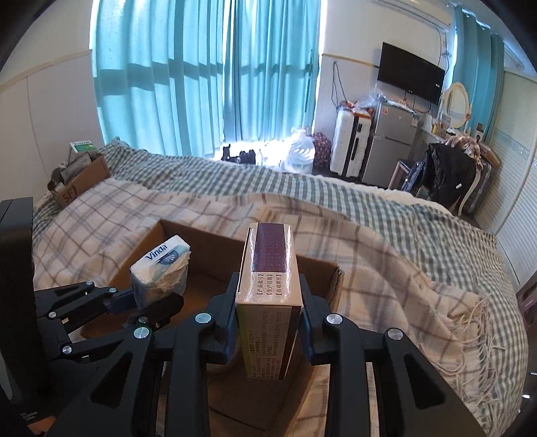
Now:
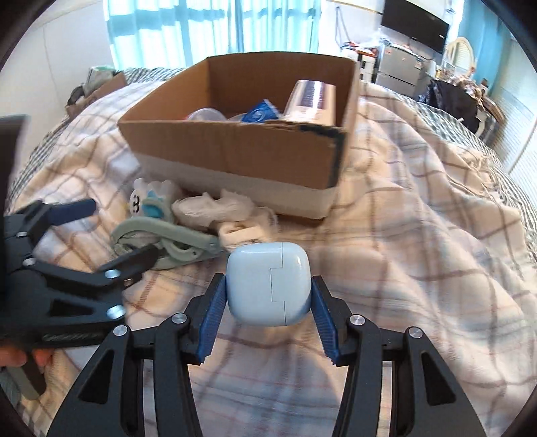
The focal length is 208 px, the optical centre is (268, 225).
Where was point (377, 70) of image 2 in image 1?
[373, 132]
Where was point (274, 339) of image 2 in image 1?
out of view
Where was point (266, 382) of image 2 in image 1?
out of view
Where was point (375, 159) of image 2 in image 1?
hidden
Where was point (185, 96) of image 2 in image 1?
hidden
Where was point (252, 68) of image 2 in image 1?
[212, 251]
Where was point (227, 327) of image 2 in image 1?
out of view
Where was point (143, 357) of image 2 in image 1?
on the gripper
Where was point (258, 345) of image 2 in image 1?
out of view
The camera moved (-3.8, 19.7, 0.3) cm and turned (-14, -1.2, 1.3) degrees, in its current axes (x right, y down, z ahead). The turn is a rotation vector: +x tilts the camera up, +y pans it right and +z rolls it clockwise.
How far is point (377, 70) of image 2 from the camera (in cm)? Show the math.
Same point in image 1: (373, 132)
Lens distortion: too large to triangulate
Estimated depth ≈ 123.3 cm
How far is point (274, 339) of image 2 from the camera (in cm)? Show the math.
Same point in image 1: out of view, so can't triangulate
Estimated depth ≈ 13.4 cm
